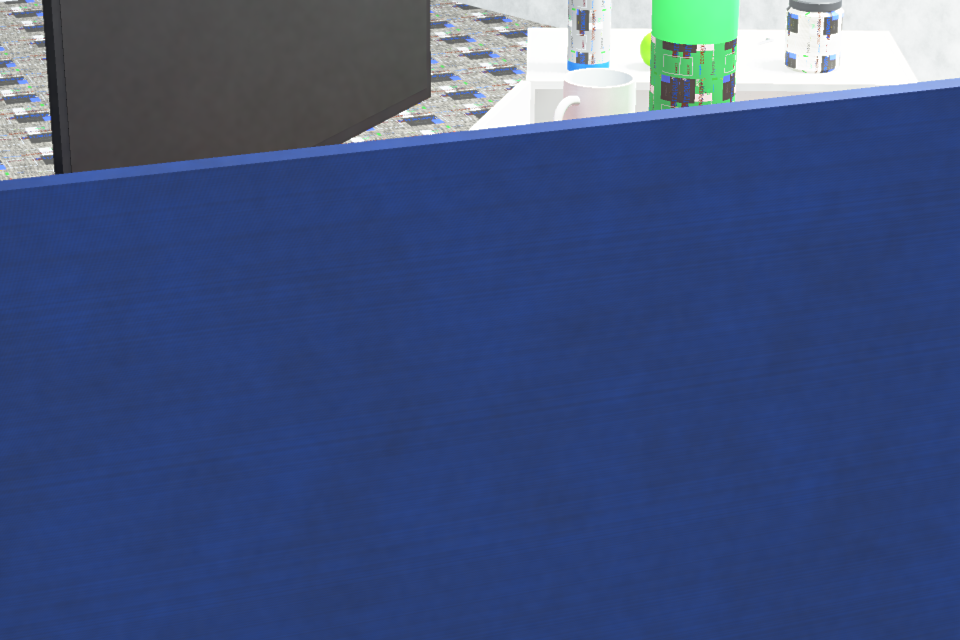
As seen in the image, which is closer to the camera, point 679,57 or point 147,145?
point 147,145

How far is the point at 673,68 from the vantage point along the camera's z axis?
87.86 inches

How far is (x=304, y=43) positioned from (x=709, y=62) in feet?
1.759

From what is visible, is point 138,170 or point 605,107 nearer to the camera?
point 138,170

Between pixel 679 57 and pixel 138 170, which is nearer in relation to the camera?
pixel 138 170

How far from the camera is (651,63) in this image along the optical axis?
226.1 cm

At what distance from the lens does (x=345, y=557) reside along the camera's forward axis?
1489mm

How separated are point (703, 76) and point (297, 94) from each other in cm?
53.9

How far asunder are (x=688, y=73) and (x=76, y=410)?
1.009 meters

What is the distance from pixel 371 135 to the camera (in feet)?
16.802

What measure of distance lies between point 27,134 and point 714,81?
3.165 meters

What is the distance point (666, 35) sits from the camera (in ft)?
7.302

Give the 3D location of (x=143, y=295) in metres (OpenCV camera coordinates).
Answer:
(-0.208, -0.015, 1.372)

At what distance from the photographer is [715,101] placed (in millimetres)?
2242

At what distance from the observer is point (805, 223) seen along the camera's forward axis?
1528 millimetres

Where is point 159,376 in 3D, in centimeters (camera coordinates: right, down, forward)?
(-20.1, 3.6, 139.4)

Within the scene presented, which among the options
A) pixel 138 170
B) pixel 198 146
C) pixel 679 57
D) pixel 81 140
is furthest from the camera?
pixel 679 57

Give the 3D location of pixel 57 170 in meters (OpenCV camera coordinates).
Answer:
(-0.300, -0.106, 1.576)

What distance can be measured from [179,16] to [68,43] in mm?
138

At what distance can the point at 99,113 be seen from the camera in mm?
1600

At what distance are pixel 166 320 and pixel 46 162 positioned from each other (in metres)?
3.640

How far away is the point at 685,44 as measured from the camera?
221.8 centimetres

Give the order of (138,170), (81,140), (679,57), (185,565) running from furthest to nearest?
1. (679,57)
2. (81,140)
3. (185,565)
4. (138,170)
